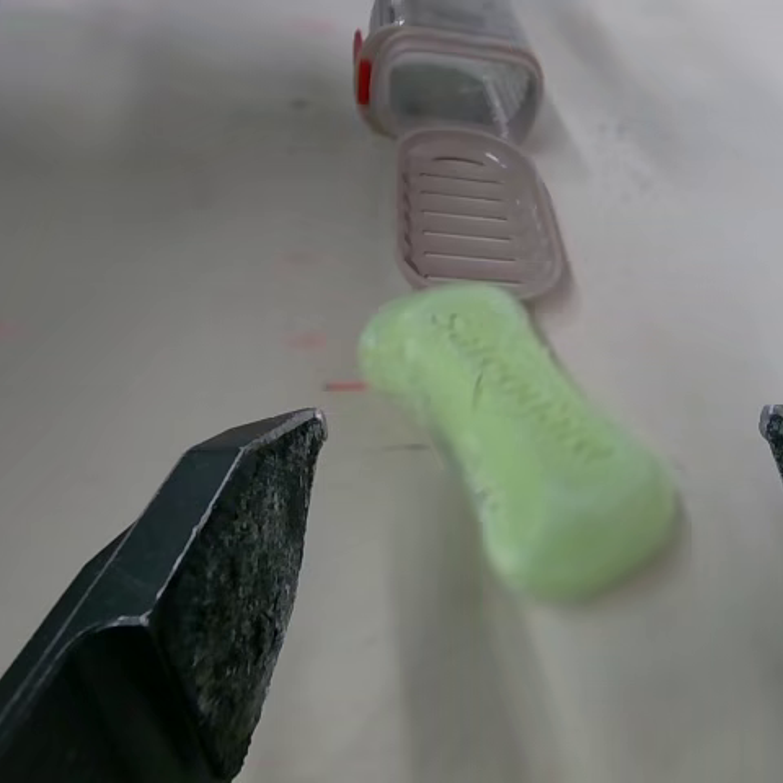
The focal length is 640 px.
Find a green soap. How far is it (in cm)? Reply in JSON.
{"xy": [571, 496], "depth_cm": 14.0}
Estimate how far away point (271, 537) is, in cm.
8.0
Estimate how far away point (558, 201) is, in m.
0.268
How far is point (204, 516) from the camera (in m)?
0.064
